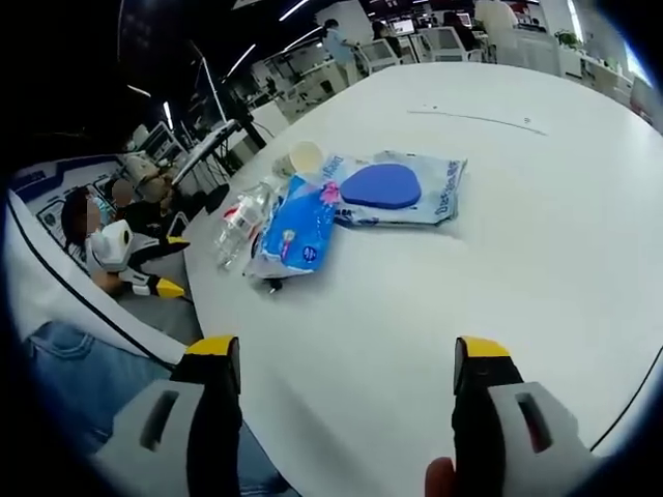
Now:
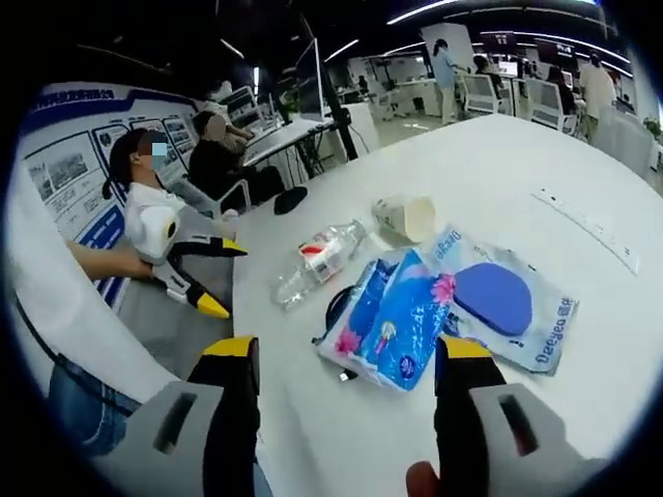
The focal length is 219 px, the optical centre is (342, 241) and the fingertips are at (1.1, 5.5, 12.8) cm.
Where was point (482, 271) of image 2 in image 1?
[365, 174]
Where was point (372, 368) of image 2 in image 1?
[276, 259]
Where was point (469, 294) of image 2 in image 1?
[357, 192]
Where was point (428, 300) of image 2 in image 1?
[319, 206]
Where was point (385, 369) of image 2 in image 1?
[292, 261]
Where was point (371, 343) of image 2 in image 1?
[275, 247]
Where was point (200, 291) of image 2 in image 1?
[157, 278]
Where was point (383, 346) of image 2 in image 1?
[288, 248]
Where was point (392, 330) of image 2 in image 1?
[293, 235]
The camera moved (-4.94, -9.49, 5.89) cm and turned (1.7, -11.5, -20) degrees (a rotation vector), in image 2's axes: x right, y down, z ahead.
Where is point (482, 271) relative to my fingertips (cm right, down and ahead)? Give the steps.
Same point in image 1: (365, 174)
Lens distortion: too large to triangulate
Depth ≈ 21.7 cm
Right of the camera ≈ 16.4 cm
Down from the camera ≈ 3.5 cm
Offset = (right, down, depth) - fingertips = (16.4, 3.5, 21.7) - (1.1, 5.5, 12.8) = (15.3, -2.0, 8.9) cm
If I closed now, would that point be between the fingertips? no
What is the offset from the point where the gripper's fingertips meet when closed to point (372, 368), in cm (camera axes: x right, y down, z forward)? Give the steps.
Same point in image 1: (276, 259)
Lens distortion: too large to triangulate
Depth ≈ 15.3 cm
Right of the camera ≈ 2.4 cm
Down from the camera ≈ 10.1 cm
Offset = (right, down, depth) - fingertips = (2.4, 10.1, 15.3) - (1.1, 5.5, 12.8) = (1.3, 4.6, 2.5) cm
If I closed now, would that point be between the fingertips? no
